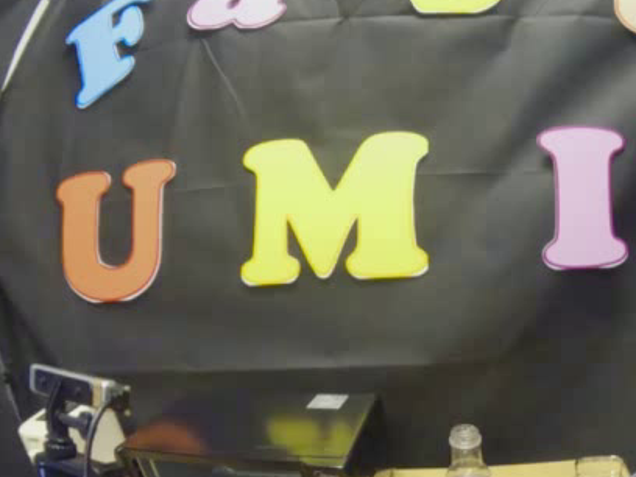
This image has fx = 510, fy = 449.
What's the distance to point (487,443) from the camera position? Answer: 83.6 centimetres.
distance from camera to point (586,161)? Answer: 81.9 centimetres.
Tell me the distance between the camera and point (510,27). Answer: 89.1 centimetres.
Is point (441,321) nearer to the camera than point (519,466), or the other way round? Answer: Point (519,466).
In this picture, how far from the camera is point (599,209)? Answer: 80.4 centimetres.
